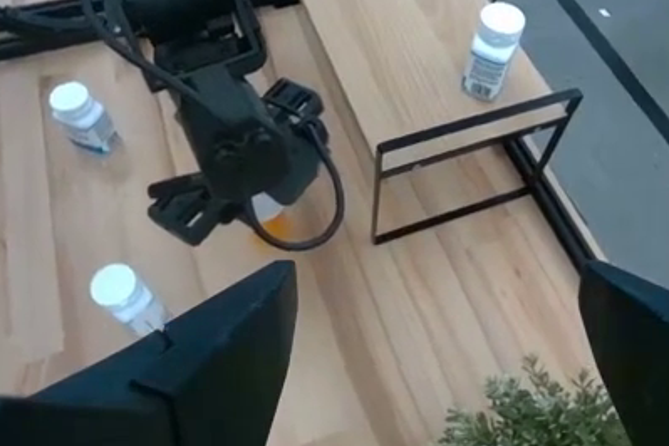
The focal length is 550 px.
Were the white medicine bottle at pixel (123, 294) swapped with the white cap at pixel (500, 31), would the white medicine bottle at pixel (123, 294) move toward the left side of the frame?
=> no
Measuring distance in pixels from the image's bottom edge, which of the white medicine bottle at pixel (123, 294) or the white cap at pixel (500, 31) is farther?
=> the white cap
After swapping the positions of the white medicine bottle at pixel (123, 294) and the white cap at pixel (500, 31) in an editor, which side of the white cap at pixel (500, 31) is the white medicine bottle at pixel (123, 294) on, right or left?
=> right
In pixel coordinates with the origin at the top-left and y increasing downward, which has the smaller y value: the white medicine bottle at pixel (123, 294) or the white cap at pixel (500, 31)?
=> the white cap
